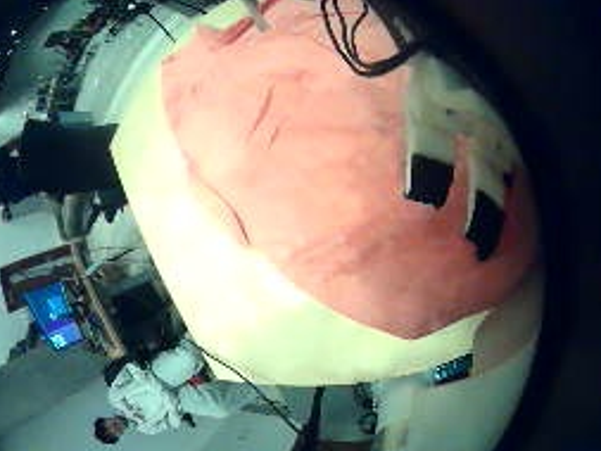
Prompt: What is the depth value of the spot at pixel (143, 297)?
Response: 122.9 centimetres

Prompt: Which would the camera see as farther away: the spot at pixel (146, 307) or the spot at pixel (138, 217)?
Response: The spot at pixel (146, 307)

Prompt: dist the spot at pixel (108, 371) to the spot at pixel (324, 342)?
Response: 175.9 centimetres

